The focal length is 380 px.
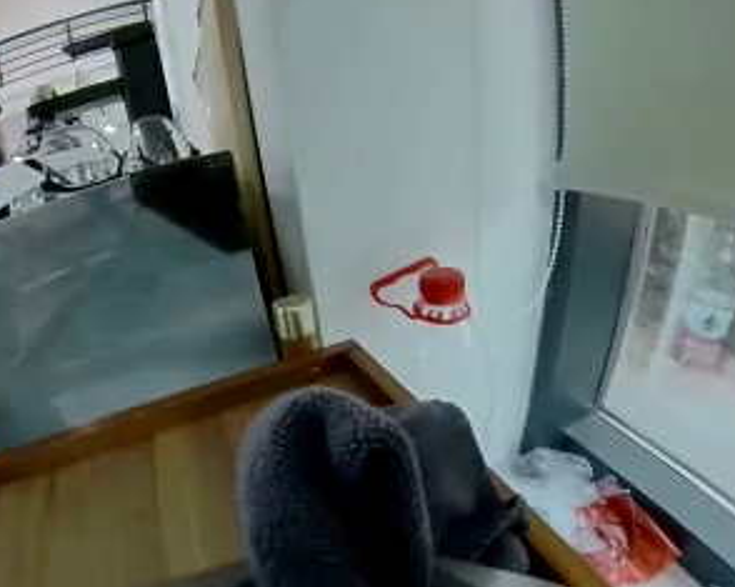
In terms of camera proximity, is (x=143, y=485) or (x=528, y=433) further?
(x=528, y=433)

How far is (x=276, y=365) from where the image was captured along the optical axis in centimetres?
23.1

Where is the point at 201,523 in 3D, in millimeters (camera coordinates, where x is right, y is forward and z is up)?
(-75, 138, -99)

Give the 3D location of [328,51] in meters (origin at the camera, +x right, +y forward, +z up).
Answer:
(-0.024, 0.231, 0.156)

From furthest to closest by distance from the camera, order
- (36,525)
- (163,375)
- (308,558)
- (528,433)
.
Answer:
(528,433) → (163,375) → (36,525) → (308,558)

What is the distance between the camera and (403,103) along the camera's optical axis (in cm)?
26.3

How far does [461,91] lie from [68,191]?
0.277 metres

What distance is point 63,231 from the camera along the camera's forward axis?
0.191 meters

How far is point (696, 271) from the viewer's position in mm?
419

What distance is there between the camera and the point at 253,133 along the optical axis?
311 mm

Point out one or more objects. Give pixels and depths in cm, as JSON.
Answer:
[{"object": "cloth", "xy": [333, 475], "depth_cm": 6.8}]

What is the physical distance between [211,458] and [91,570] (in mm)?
80

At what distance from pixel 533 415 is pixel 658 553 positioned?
0.724 feet

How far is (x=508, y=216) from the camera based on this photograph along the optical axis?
1.087ft

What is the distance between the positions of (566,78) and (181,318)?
1.115 feet

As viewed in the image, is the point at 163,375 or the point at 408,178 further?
the point at 408,178

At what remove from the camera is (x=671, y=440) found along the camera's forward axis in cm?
39.2

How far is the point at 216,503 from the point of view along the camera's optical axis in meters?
0.148
